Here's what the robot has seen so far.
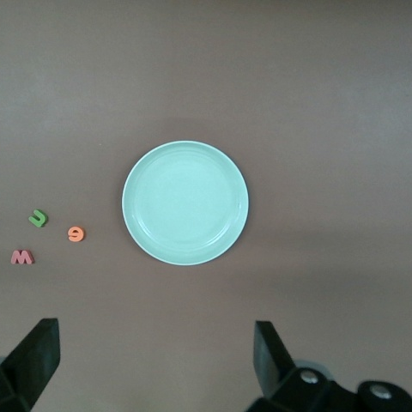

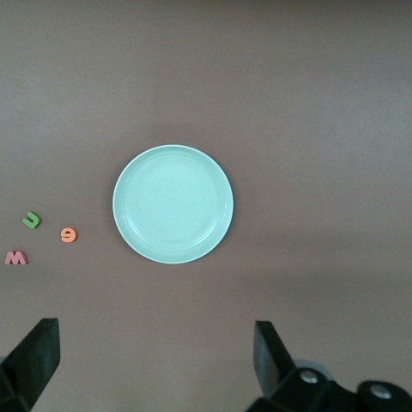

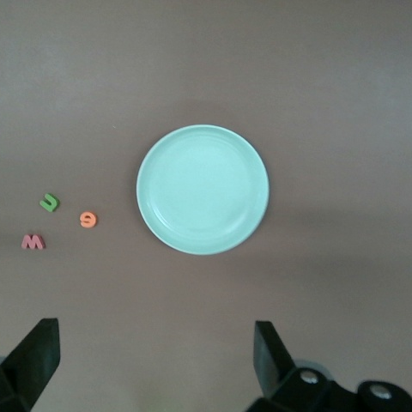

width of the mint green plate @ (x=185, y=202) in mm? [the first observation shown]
200

